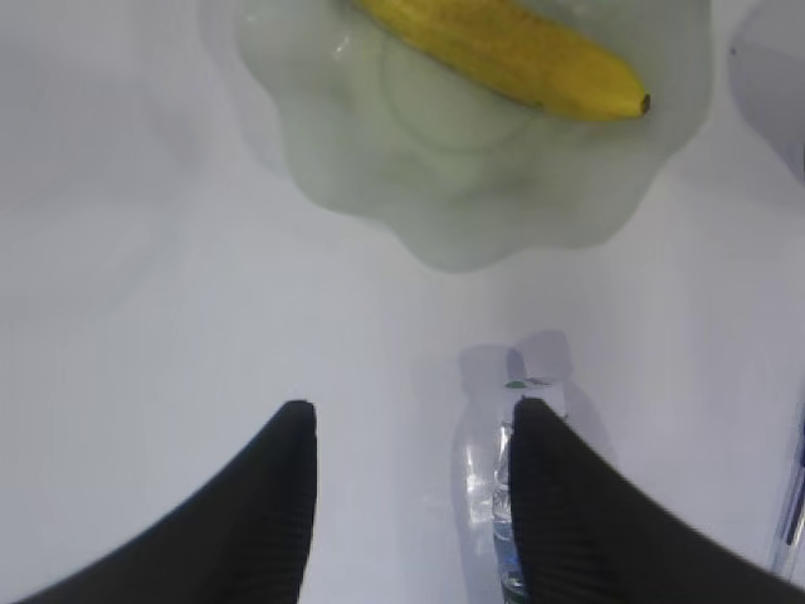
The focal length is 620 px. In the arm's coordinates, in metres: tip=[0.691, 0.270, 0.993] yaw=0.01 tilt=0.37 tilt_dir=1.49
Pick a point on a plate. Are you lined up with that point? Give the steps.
Plate: at (464, 189)
Spot straight below the gripper: (394, 339)
Error right in the image ≈ 0.038 m
Error up in the image ≈ 0.084 m
Image right, in the arm's axes = (cos(yaw), sin(yaw)) = (cos(0.01), sin(0.01)) = (1.000, 0.010)
Image up, in the arm's axes = (-sin(yaw), cos(yaw)) = (-0.010, 1.000)
Move = error right × image right + error up × image up = 0.038 × (1.000, 0.010) + 0.084 × (-0.010, 1.000) = (0.037, 0.084) m
New position = tip + move = (0.691, 0.270) + (0.037, 0.084) = (0.728, 0.354) m
Distance to move = √(0.037² + 0.084²) = 0.092 m
Lined up (within 0.02 m)? 0.092 ≥ 0.02, so no
